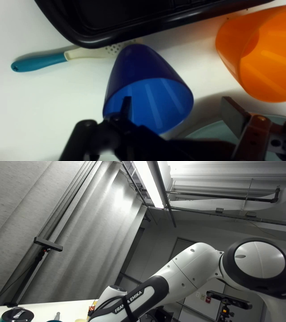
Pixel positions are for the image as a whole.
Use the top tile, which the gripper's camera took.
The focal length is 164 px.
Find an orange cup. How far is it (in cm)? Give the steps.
Pixel: (234, 42)
Edge pixels: (250, 13), (250, 95)
Size in pixels = 95 - 13 = 82 px
Actual size: about 7.1 cm
Distance from the camera = focal length * actual size / size in pixels = 164 * 7.1 / 82 = 14.2 cm
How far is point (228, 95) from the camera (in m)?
0.229
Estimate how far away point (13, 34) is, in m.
0.190
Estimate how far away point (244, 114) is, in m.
0.126
